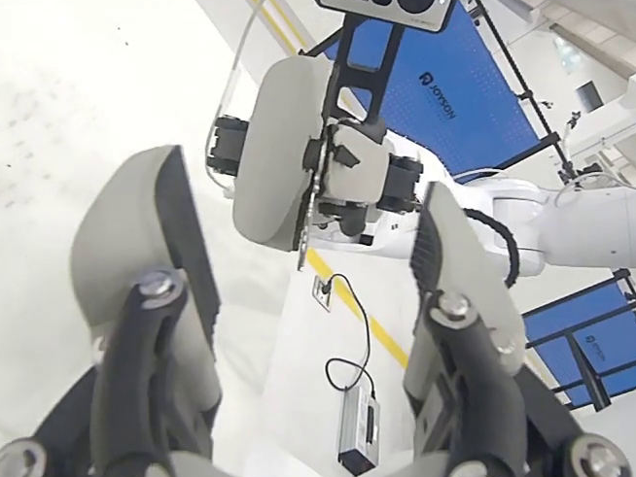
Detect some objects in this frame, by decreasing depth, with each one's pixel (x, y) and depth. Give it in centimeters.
blue partition panel: [446, 93]; 313.2 cm
grey metal power adapter: [358, 439]; 152.8 cm

